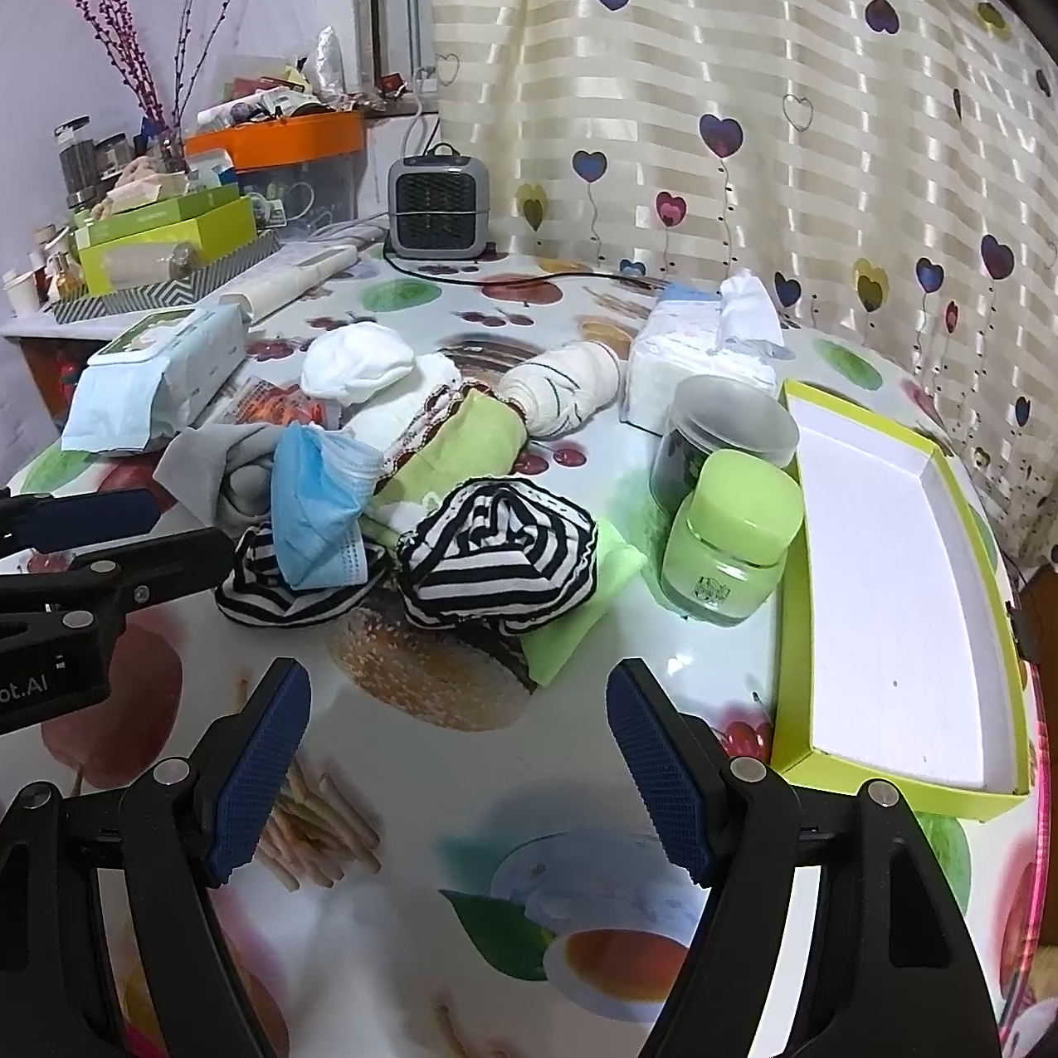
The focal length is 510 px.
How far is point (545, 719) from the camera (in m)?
0.181
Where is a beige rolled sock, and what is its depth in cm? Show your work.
Position in the image: (570, 377)
Edges: (543, 353), (589, 420)
Size in the image = √((589 − 543)² + (420 − 353)²) = 81 px
Actual size ≈ 4.6 cm
Distance = focal length × actual size / size in the image = 510 × 4.6 / 81 = 29.0 cm
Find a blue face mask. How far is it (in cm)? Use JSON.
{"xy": [319, 510], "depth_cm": 17.3}
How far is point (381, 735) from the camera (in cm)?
17.8
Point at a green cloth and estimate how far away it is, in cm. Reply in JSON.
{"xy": [458, 444], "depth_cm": 24.2}
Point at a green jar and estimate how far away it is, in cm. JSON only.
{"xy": [732, 543], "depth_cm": 17.4}
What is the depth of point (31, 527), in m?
0.131
